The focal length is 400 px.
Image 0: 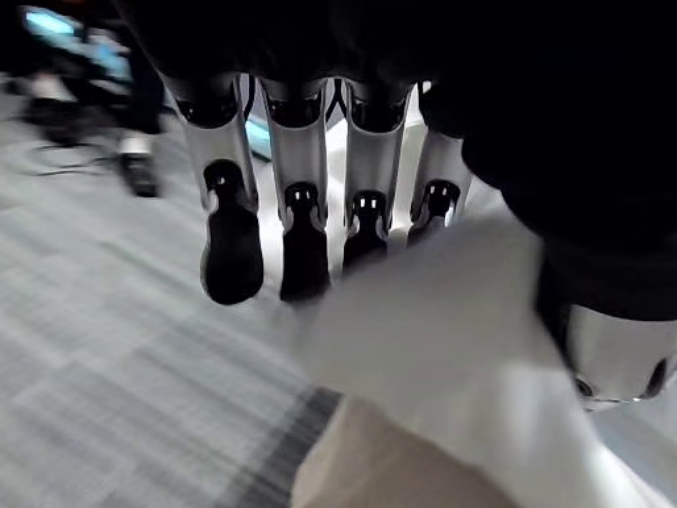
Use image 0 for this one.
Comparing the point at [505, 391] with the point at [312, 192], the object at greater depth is the point at [312, 192].
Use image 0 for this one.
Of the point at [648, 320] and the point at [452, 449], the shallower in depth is the point at [648, 320].
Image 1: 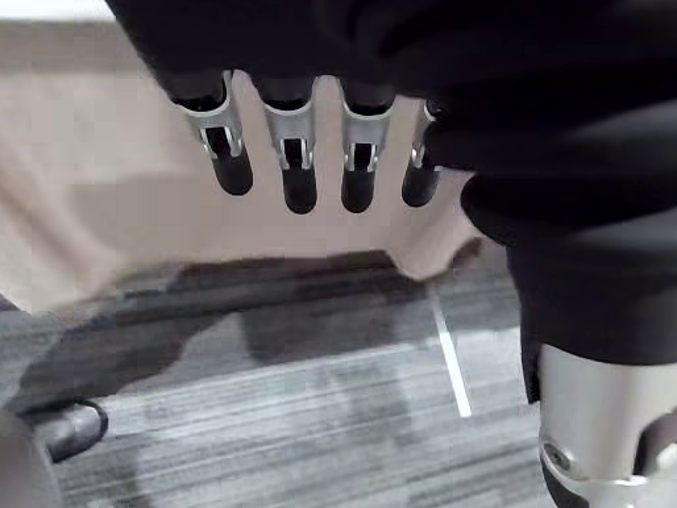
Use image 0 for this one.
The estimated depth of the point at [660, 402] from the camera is 13.4 cm.
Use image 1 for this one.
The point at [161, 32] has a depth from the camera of 7.9 cm.
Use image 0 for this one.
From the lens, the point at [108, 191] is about 123.7 cm away.
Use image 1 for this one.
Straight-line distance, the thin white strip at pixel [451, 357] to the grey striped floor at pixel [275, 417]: 26.2 cm.
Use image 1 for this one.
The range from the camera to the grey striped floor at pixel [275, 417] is 53.0 cm.
